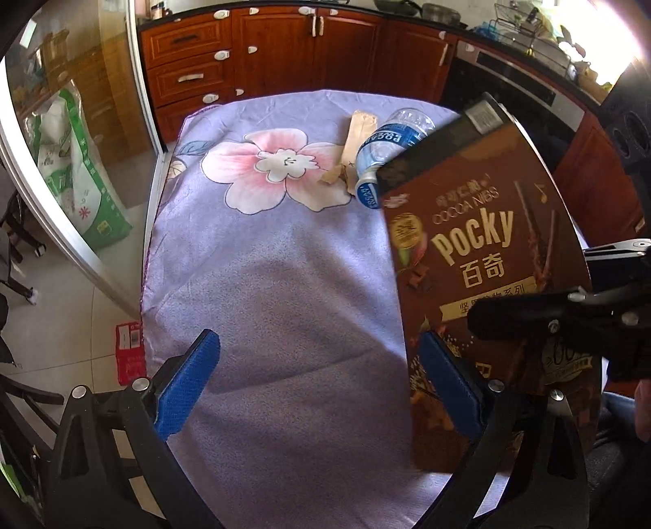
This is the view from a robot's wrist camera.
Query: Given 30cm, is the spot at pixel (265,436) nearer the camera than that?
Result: yes
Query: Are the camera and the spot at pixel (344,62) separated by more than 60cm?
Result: yes
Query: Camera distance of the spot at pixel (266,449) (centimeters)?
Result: ~10.6cm
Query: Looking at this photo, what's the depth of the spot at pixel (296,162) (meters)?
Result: ~0.247m
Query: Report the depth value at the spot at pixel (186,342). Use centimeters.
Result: ~13.1cm
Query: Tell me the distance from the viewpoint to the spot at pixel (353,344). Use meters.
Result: ~0.145m
